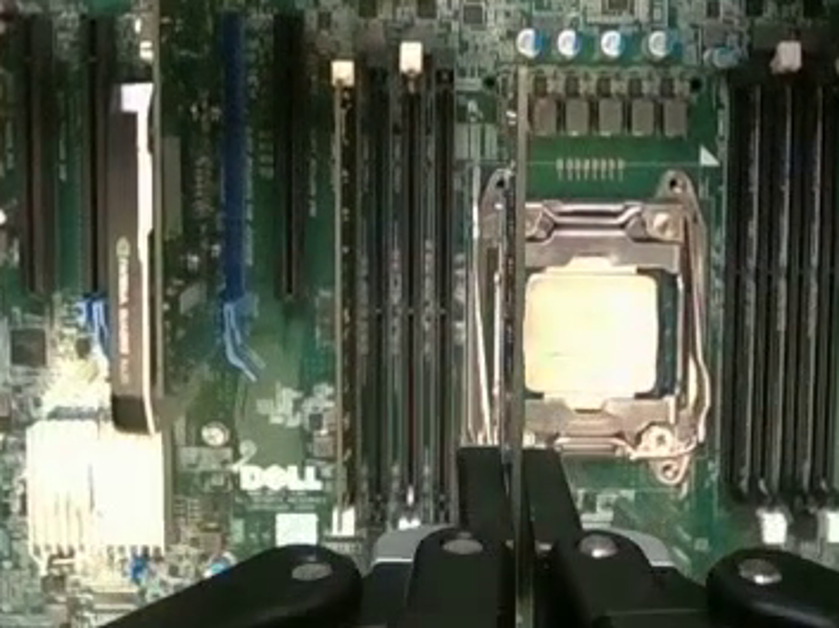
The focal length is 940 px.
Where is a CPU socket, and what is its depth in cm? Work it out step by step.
Pixel: (607, 327)
Edges: (588, 201), (588, 453)
Span in pixels = 453 − 201 = 252 px
Real span ≈ 8.2 cm
Depth = focal length × real span ÷ span in pixels = 940 × 8.2 ÷ 252 = 30.6 cm
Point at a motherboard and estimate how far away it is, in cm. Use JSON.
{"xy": [284, 191], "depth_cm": 30.0}
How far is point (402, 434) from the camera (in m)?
0.302
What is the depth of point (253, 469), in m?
0.307
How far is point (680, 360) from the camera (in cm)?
29.9
